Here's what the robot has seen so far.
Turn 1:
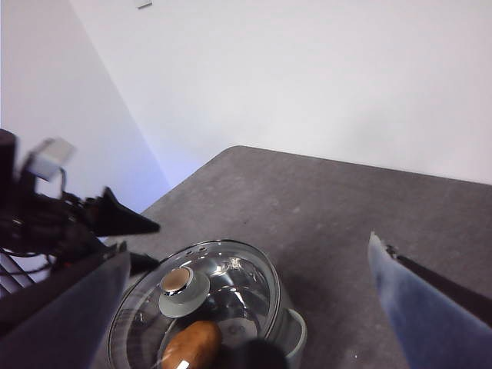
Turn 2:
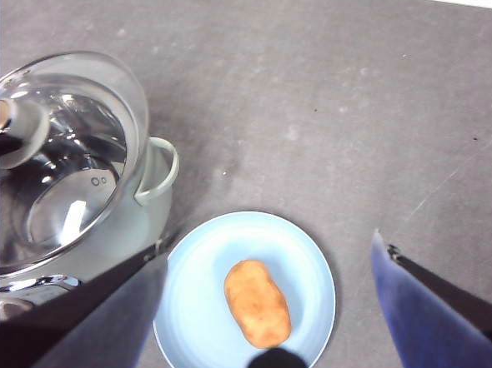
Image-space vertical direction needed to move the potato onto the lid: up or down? Up.
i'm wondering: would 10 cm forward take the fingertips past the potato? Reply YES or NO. NO.
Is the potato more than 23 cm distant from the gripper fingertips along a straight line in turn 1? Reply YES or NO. YES.
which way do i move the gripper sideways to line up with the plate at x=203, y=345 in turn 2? Left.
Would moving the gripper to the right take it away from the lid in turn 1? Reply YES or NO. YES.
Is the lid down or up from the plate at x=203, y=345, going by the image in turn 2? Up.
